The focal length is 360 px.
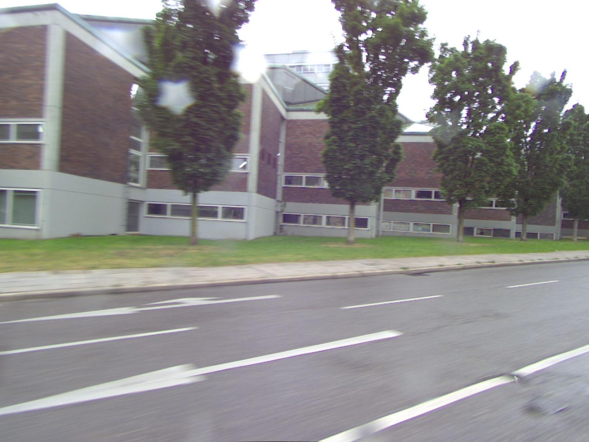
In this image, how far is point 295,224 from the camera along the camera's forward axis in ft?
91.2

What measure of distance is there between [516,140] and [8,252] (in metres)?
34.9

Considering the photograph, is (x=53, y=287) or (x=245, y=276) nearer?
(x=53, y=287)

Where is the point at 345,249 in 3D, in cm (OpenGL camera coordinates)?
(220, -117, -1571)

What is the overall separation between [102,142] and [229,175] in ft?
22.7

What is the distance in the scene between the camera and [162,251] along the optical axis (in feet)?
39.8

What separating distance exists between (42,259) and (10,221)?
8.70 m

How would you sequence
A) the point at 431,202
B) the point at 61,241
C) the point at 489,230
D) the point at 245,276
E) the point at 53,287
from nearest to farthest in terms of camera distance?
the point at 53,287 < the point at 245,276 < the point at 61,241 < the point at 431,202 < the point at 489,230

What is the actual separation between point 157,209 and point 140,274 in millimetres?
16770

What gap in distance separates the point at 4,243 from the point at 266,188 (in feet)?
50.5

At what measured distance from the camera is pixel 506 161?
2551cm

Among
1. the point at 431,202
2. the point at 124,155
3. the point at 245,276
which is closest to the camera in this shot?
the point at 245,276

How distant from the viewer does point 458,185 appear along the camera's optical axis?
83.9ft

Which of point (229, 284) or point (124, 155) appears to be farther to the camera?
point (124, 155)

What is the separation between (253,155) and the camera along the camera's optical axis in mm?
20980

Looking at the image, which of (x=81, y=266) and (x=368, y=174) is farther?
(x=368, y=174)

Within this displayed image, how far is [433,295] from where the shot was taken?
25.8 feet

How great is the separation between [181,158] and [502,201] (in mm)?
29795

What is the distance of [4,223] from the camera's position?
617 inches

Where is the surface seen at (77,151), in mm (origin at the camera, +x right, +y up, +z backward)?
(-10384, 3193, -16912)

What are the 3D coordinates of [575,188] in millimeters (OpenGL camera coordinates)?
(28125, 3165, -37578)

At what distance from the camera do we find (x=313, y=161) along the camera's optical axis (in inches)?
1087

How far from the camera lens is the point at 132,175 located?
22.4 metres
